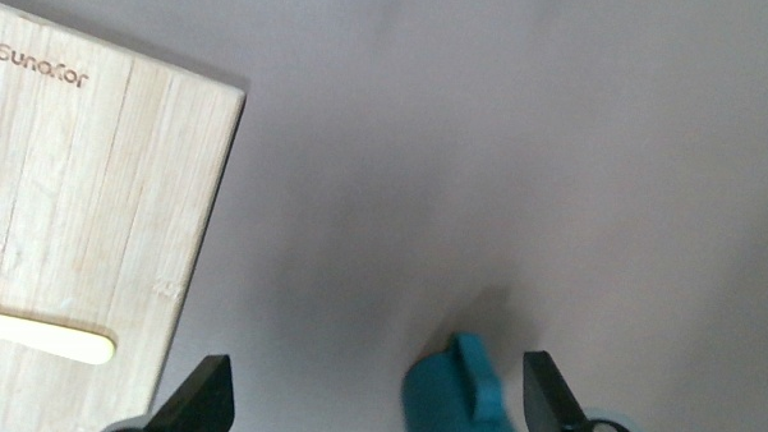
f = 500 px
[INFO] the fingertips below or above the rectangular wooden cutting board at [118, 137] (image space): Below.
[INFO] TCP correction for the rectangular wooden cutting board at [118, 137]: Left: 16.4 cm, up: 6.9 cm.
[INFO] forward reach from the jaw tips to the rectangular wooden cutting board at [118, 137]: 14.0 cm.
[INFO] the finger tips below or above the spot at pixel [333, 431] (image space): Above.
